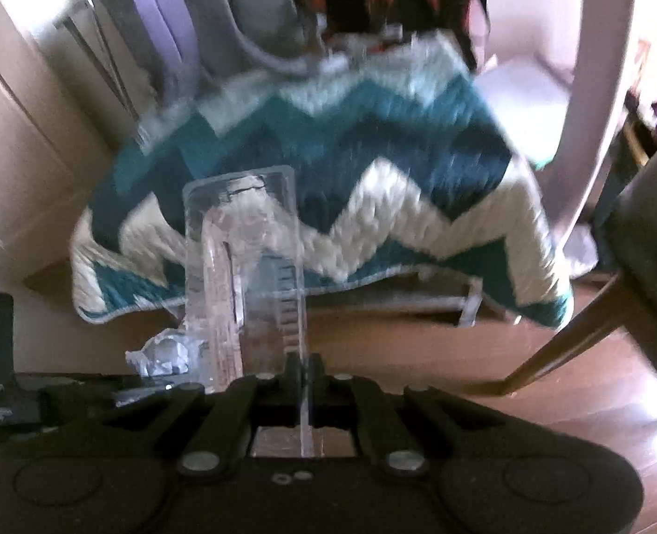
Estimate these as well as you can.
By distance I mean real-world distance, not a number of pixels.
distance from the spot at pixel (436,98) to the spot at pixel (467,209) is roughly 17 centimetres
Comparing the spot at pixel (483,62) and the spot at pixel (436,98), the smaller distance from the camera belongs to the spot at pixel (436,98).
The spot at pixel (310,125) is at a depth of 42 centimetres.
The spot at pixel (62,71) is at a depth of 57 centimetres.
As the crow flies, the spot at pixel (483,62) to the spot at pixel (412,523) is 74 centimetres.
The 3D distance between the spot at pixel (543,143) and the spot at pixel (62,71) comes to 106 centimetres.
Between the spot at pixel (467,209) and the spot at pixel (412,523), the nearer to the camera turns out to be the spot at pixel (412,523).
